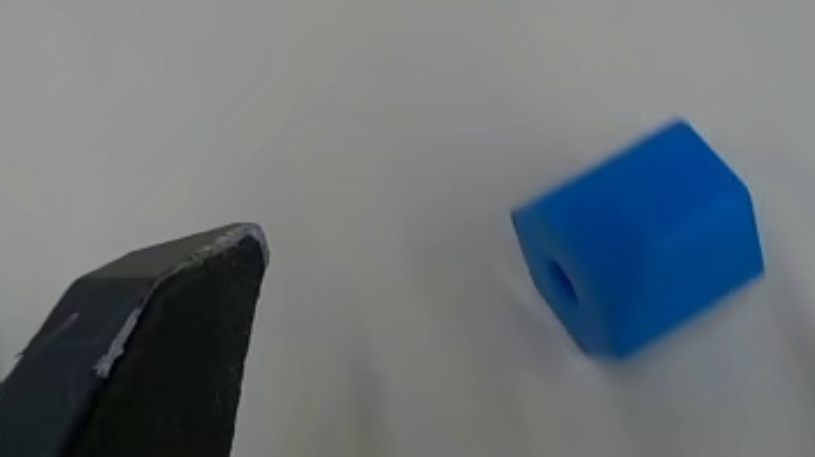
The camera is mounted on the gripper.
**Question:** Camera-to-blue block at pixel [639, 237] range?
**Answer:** 13.4 centimetres

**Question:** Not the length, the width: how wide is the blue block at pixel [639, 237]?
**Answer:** 3.6 centimetres

